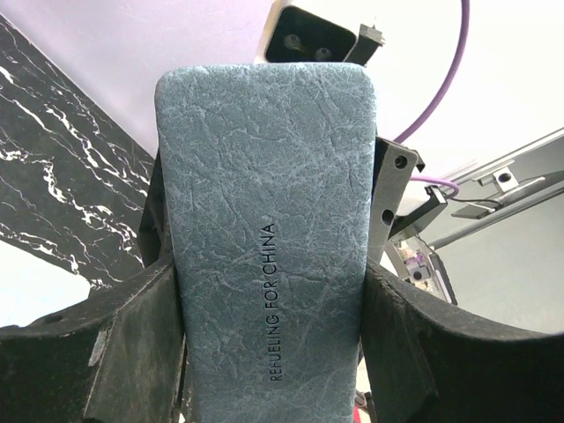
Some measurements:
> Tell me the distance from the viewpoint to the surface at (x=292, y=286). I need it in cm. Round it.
12 centimeters
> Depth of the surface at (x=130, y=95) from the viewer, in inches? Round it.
27 inches
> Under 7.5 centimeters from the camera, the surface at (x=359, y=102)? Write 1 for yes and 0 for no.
0
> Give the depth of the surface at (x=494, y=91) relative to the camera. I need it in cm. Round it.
74 centimeters
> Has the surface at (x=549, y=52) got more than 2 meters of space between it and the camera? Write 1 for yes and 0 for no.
0
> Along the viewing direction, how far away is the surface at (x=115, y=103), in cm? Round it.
69 centimeters
